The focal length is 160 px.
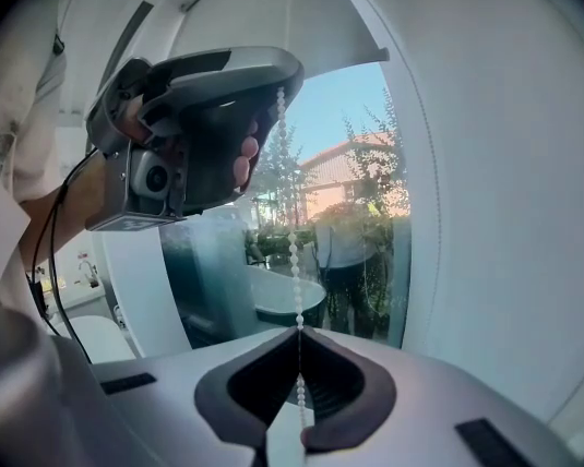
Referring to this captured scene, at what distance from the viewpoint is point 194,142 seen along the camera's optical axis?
0.323ft

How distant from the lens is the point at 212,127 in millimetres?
96

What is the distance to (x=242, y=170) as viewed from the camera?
118 millimetres

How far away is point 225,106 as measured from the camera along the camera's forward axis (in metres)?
0.092

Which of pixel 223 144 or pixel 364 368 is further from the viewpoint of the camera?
pixel 223 144

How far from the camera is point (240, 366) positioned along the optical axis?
58mm

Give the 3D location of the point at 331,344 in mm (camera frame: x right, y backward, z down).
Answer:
(20, -75, 59)

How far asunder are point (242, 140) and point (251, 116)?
0.018 m

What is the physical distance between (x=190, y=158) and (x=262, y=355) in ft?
0.428

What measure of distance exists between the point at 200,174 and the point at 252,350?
11.9 centimetres

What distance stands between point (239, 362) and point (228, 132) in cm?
13.4

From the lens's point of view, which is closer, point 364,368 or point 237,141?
point 364,368

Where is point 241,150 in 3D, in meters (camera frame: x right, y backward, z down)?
(-0.036, -0.111, -0.060)

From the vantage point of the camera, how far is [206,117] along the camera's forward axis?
93mm

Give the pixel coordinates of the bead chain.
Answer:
(294, 248)

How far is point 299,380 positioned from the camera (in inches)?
3.35

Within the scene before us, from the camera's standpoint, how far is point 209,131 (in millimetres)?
97
